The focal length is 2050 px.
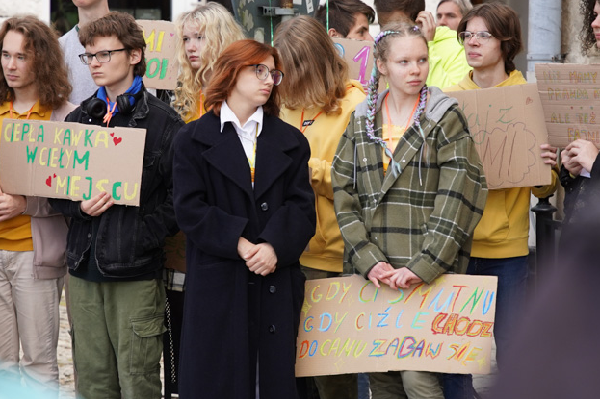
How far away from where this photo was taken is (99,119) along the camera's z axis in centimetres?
978

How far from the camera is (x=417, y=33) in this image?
8.98m

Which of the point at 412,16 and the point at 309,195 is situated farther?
the point at 412,16

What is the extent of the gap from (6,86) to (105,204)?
1.17 m

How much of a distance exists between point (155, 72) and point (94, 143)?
1.83 m

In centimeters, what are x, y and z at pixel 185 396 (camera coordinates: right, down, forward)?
(-48, 82, 852)

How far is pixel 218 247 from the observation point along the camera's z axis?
27.4 ft

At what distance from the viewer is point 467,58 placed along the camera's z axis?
992cm

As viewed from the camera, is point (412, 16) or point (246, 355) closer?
point (246, 355)

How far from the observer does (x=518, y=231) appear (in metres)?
9.56

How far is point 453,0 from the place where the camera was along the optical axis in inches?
598

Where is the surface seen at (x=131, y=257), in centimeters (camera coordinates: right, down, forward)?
(-76, 26, 929)

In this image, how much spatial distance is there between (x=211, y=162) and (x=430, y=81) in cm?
384

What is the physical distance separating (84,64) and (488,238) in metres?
2.71

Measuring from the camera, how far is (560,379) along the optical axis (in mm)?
1802

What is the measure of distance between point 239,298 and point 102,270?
106 cm

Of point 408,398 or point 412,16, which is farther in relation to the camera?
point 412,16

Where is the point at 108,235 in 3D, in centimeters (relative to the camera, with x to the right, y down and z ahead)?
(-87, 16, 933)

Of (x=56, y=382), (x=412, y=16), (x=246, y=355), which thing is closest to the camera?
(x=246, y=355)

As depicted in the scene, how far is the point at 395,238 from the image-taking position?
337 inches

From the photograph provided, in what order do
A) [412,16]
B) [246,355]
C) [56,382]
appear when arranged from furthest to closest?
[412,16], [56,382], [246,355]

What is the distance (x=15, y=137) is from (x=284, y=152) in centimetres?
167

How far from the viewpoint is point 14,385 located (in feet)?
4.88
